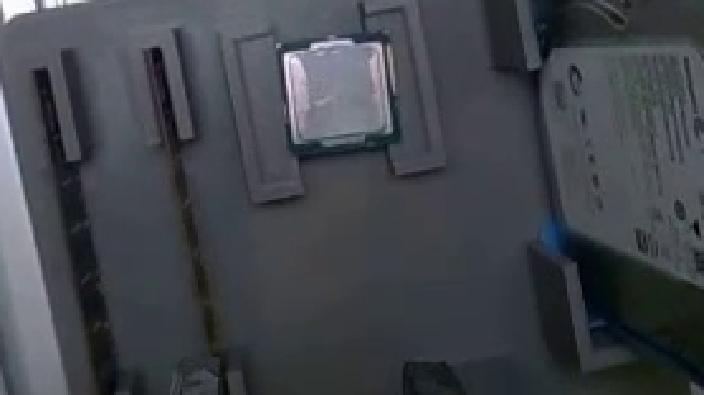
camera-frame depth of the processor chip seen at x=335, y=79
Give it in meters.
The processor chip seen at x=335, y=79 sits about 0.318 m away.
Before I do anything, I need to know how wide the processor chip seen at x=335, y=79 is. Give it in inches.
Maybe 1.3 in.
